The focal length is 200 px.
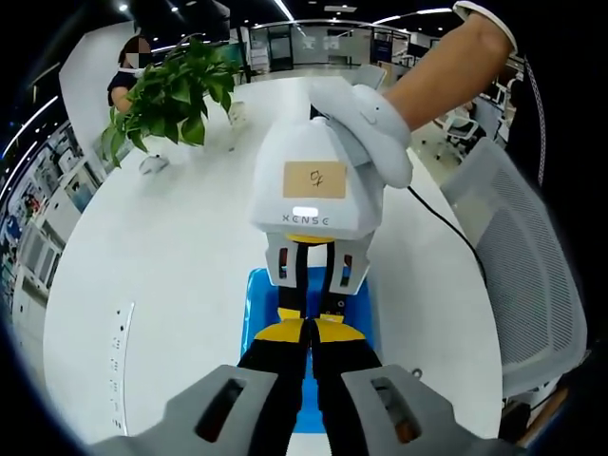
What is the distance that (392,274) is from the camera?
251 mm

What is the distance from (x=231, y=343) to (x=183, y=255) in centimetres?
16.7

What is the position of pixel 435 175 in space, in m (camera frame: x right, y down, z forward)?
(1.173, -0.500, 1.547)

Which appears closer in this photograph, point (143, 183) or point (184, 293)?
point (184, 293)

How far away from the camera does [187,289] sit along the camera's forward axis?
9.65 inches

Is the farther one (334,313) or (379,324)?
(379,324)

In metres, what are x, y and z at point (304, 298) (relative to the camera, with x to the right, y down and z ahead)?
(-0.004, 0.061, 0.168)

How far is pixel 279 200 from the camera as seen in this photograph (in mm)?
83

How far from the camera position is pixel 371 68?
78.9 cm

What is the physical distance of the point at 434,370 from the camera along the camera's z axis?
162mm

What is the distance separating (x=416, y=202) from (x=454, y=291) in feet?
0.578

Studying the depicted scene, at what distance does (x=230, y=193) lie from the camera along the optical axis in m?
0.367

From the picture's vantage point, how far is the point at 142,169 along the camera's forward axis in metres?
0.460

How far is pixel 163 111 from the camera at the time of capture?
0.287 meters

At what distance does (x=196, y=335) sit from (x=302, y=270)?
6.97 inches

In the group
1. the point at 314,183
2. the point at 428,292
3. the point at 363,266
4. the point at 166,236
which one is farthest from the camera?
the point at 166,236

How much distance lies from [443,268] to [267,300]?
0.828 feet
